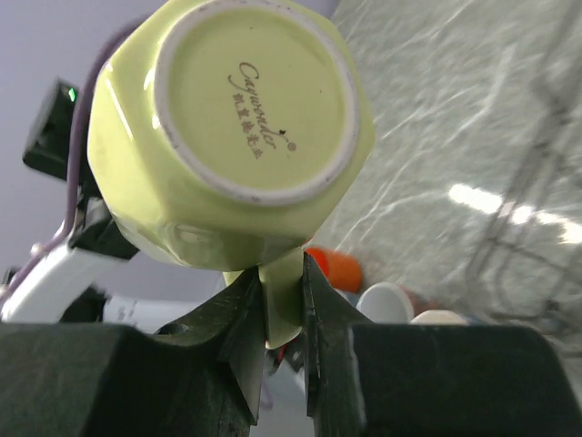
Can you tell me whether the point at <424, 69> or the point at <294, 104> is closer to the camera? point at <294, 104>
Along the viewing direction, how far away is the point at <88, 26>, in cm? Round it. 63
Between the point at <424, 69> and the point at <94, 219>, what's the distance, in cm? Round it. 54
